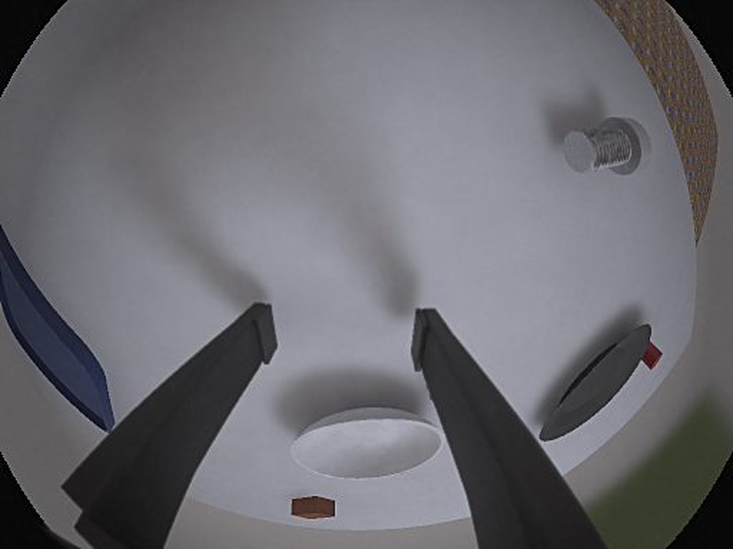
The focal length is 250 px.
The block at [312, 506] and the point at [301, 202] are 37 cm apart.
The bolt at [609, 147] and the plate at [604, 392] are 32 cm apart.
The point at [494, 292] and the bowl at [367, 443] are 15 cm apart.
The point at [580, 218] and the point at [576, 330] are 9 cm apart.
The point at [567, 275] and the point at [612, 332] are 13 cm apart.
